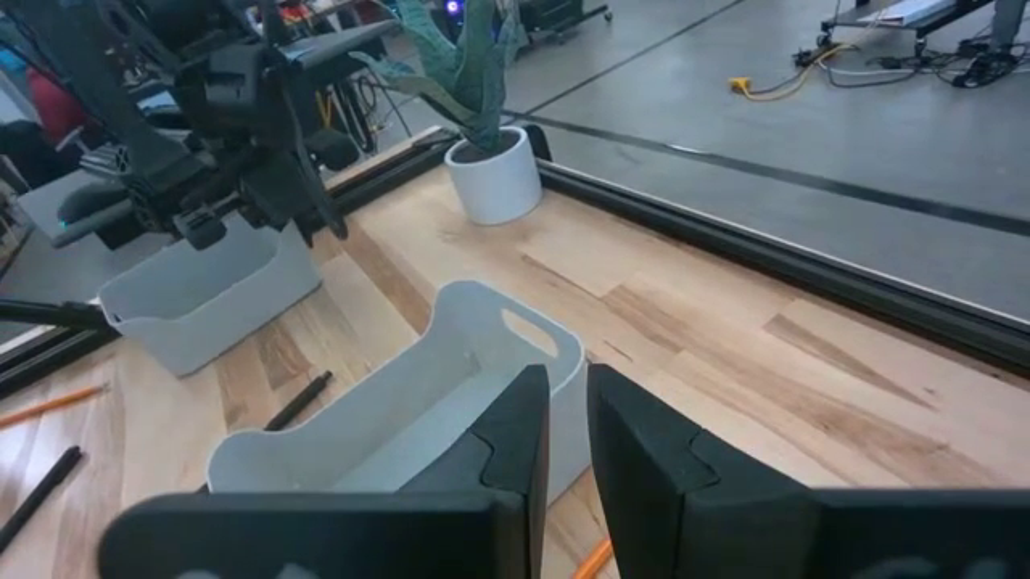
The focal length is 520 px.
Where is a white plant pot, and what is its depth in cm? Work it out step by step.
Pixel: (499, 187)
Edge pixels: (456, 190), (534, 165)
Size in pixels = sqrt((534 - 456)^2 + (190 - 165)^2) = 82 px
Physical size ≈ 9.0 cm
Depth = focal length * physical size / size in pixels = 520 * 9.0 / 82 = 57.1 cm
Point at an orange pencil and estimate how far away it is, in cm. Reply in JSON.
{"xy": [70, 399], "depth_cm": 54.9}
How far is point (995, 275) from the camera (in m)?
1.46
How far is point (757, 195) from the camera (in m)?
2.11
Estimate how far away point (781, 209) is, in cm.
198.2
